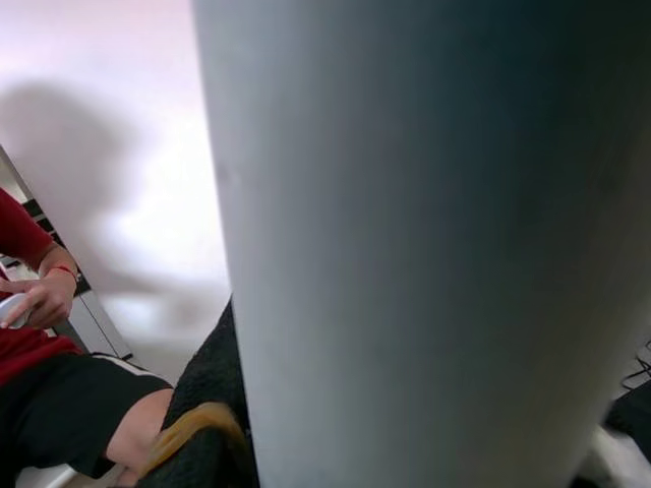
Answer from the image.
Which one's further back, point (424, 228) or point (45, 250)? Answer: point (45, 250)
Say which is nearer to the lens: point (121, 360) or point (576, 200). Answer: point (576, 200)
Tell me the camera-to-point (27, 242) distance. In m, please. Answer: 0.82
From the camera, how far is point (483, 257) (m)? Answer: 0.05
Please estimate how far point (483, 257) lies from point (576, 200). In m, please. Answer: 0.01
